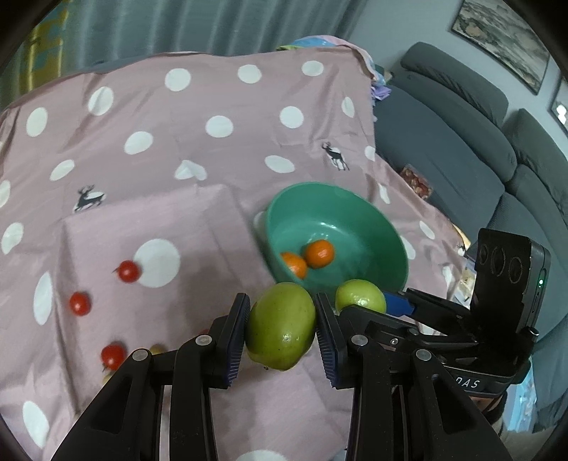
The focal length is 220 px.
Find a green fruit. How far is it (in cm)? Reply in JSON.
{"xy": [280, 327], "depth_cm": 8.9}
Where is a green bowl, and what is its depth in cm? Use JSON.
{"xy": [308, 212], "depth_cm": 34.7}
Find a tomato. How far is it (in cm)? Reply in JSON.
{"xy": [113, 354], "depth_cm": 15.2}
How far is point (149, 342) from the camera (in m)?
0.192
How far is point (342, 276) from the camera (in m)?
0.323
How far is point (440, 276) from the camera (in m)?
0.420
